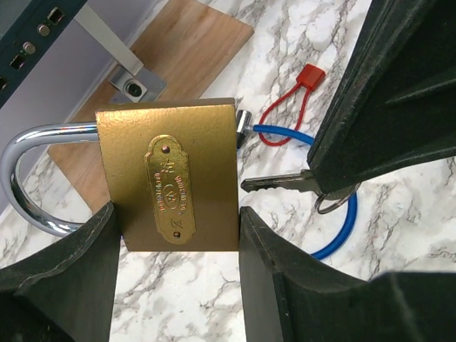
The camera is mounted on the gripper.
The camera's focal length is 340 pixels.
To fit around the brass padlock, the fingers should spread 5 cm.
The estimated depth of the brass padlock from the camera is 13 cm.
